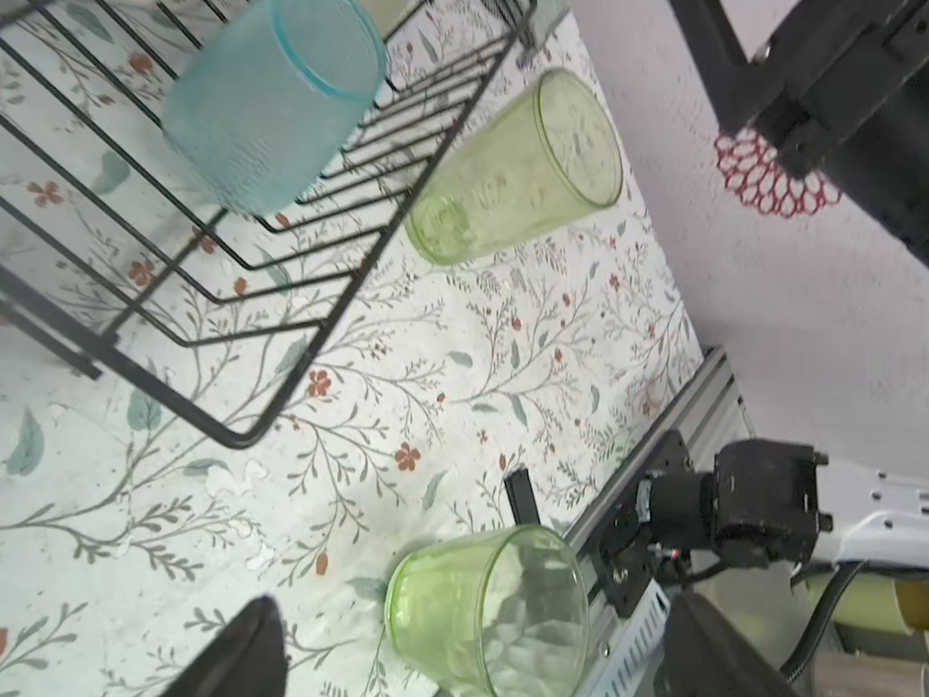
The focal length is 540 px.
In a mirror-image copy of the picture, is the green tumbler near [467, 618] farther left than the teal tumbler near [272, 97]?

Yes

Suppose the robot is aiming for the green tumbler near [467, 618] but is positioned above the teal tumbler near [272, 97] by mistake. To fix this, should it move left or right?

Right

